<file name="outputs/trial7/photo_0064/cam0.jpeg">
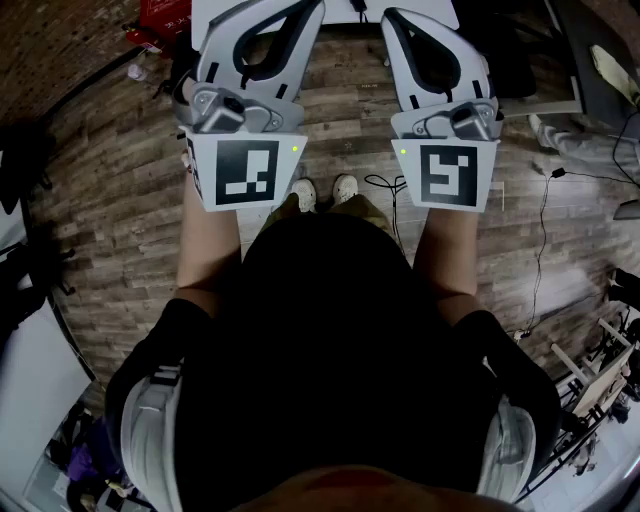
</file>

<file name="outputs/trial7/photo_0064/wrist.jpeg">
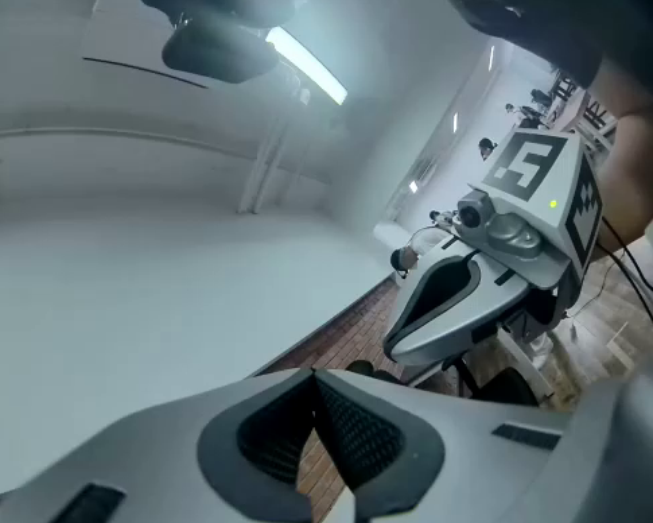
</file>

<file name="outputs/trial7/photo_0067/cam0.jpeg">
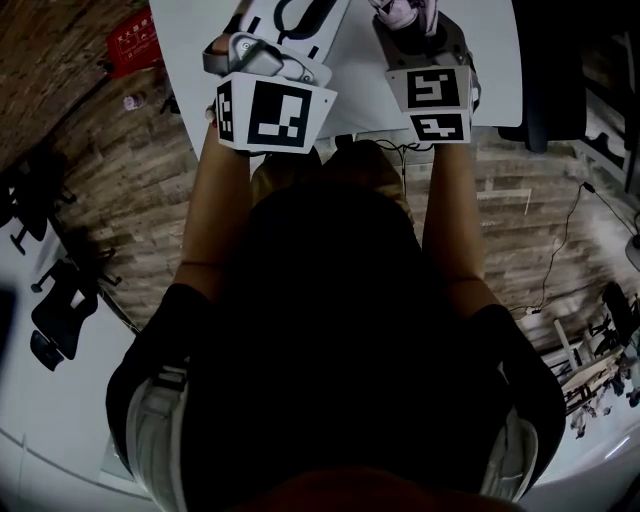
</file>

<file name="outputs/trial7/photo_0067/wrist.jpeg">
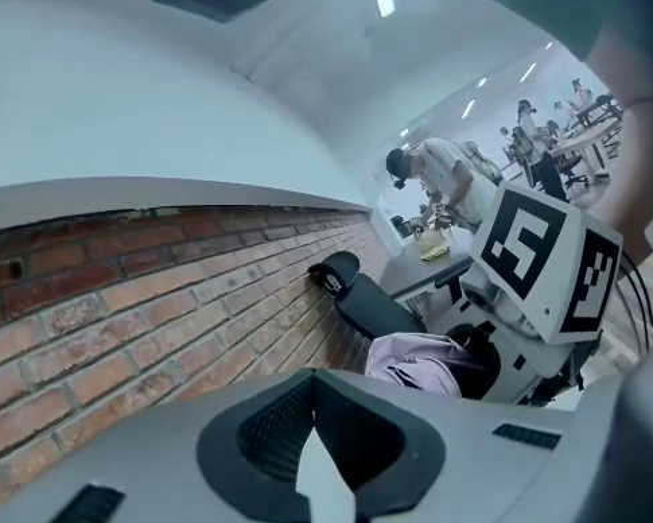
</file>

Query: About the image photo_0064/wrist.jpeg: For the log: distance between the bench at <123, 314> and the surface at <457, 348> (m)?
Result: 1.05
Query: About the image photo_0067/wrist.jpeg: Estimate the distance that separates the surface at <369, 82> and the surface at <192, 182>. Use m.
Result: 3.18
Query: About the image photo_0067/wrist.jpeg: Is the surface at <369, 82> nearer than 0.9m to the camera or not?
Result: no
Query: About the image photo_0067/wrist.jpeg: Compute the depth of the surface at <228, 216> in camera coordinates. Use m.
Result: 0.61
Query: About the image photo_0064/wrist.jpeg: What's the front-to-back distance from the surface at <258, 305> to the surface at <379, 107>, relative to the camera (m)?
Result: 1.50
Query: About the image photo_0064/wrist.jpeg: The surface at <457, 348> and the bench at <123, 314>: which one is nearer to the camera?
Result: surface at <457, 348>
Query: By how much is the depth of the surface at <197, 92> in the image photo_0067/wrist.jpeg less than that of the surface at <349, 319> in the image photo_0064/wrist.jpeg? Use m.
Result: 1.06
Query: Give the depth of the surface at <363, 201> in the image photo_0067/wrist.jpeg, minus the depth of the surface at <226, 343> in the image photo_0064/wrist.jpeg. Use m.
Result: 1.46
